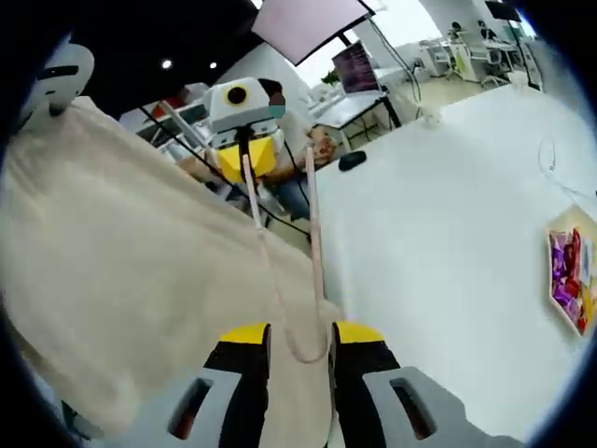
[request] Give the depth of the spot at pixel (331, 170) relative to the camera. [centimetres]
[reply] I'd estimate 66.5 cm.
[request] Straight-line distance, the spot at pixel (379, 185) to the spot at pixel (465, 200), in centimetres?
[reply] Roughly 22.4 cm in a straight line.
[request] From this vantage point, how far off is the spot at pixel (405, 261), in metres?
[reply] 0.299 m, roughly.
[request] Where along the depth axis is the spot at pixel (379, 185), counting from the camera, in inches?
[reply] I'd say 18.1 in.
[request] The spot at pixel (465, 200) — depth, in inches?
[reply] Around 10.9 in.
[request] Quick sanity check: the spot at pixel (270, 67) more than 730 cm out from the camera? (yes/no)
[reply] no
